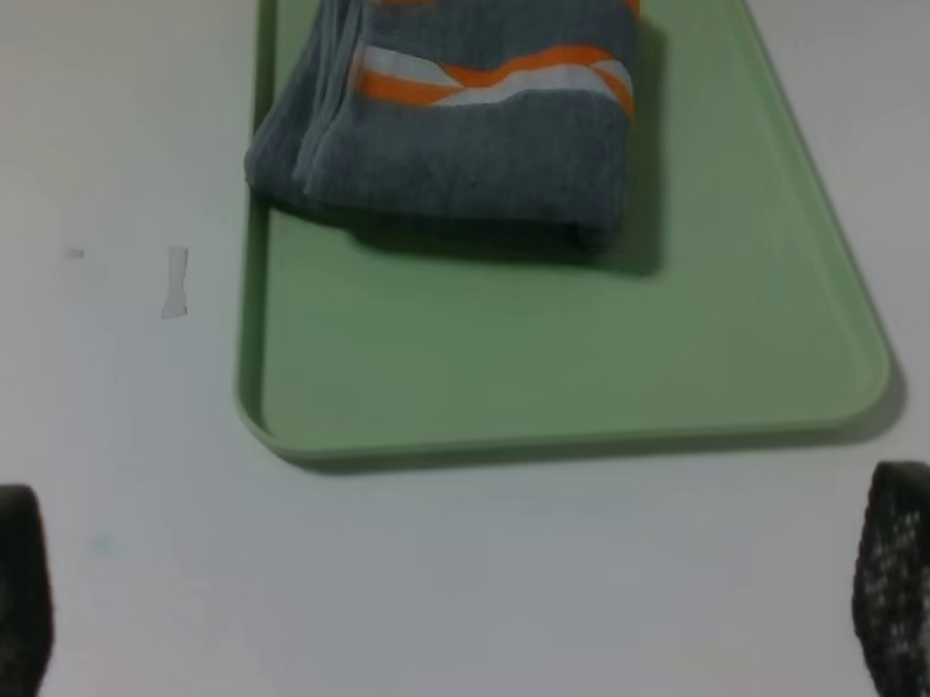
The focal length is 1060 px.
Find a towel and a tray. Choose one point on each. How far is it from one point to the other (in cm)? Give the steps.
Towel: pixel (457, 93), depth ≈ 48.9 cm
Tray: pixel (724, 322), depth ≈ 45.9 cm
Offset across the image ≈ 15.4 cm
Depth offset = 48.9 − 45.9 = 3.0 cm
Distance = √(offset across the image² + depth offset²) = √(15.4² + 3.0²) = 15.7 cm
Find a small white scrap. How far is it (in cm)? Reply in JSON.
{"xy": [177, 255], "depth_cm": 48.5}
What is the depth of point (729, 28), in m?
0.582
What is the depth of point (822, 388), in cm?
43.7
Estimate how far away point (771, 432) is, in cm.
42.3
